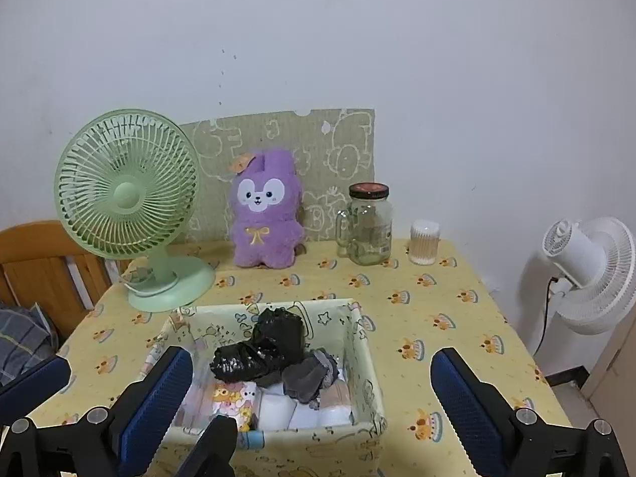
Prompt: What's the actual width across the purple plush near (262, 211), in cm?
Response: Looks like 12.6 cm.

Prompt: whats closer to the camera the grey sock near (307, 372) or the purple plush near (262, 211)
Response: The closer one is the grey sock.

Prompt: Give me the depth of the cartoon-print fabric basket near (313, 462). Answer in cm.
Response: Depth: 19.7 cm.

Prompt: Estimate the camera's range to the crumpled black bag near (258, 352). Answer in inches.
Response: 11.0 in from the camera.

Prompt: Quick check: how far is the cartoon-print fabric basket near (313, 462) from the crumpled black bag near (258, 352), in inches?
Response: 4.6 in or so.

